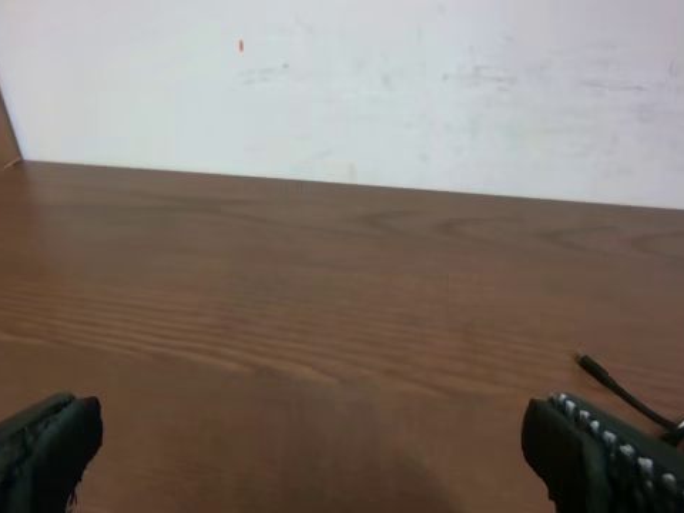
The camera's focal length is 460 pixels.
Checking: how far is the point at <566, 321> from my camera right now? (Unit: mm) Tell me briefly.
Roughly 396 mm from the viewpoint.

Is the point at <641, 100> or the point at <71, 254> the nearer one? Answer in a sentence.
The nearer one is the point at <71, 254>.

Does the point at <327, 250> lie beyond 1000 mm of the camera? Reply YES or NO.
NO

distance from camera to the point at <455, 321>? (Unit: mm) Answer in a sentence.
Its depth is about 389 mm.

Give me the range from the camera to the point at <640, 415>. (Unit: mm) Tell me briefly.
Depth: 314 mm.

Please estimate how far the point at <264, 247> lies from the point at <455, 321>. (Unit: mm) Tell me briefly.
Best guess: 206 mm.

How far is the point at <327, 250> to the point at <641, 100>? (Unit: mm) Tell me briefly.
About 397 mm.

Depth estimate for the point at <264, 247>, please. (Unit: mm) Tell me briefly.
Around 478 mm.

